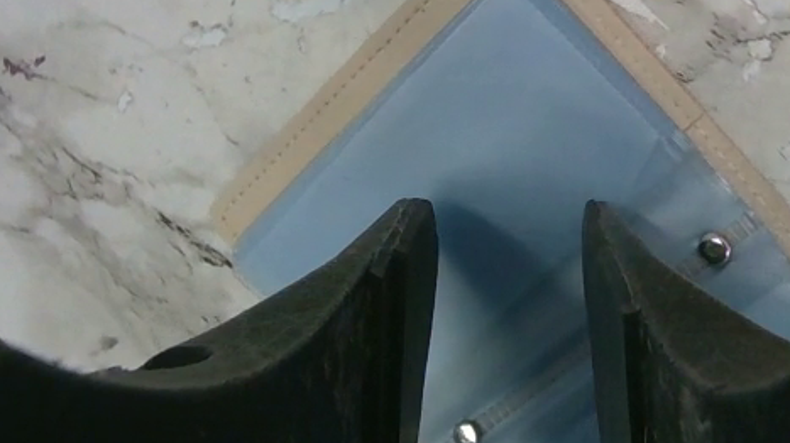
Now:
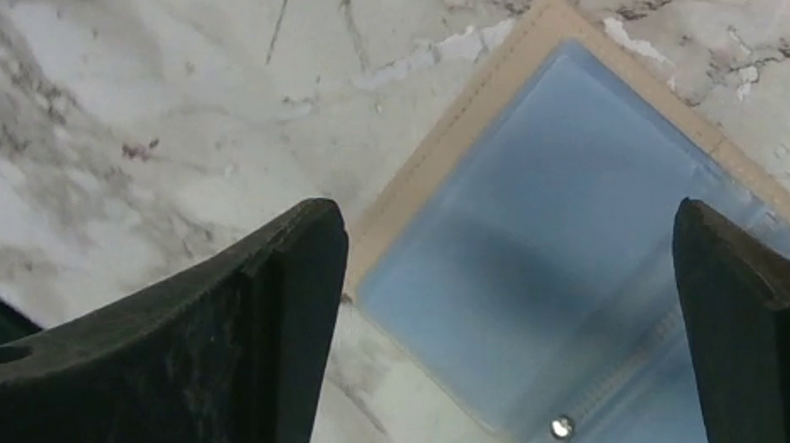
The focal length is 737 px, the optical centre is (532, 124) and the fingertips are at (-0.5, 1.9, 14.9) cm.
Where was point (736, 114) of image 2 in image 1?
[738, 98]
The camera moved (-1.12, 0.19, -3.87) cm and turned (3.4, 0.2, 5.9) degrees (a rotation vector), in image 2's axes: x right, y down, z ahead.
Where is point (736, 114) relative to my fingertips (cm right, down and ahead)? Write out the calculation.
Match in image 1: (738, 98)
Lens distortion: small
With the camera's turn undone = (738, 98) rotated by (-3.4, -0.2, -5.9) degrees = (733, 121)
Shift in y = 121 - 114 = 7 px, too small to triangulate
Estimated depth ≈ 18.4 cm
Right of the camera = (x - centre x) × depth / focal length = (736 - 532) × 18.4 / 737 = 5.1 cm
Down from the camera = (y - centre y) × depth / focal length = (114 - 124) × 18.4 / 737 = -0.2 cm
Offset = (right, down, depth) - fingertips = (5.1, -0.2, 18.4) - (-0.5, 1.9, 14.9) = (5.6, -2.1, 3.5) cm
Would closing now pinch that exact spot? no
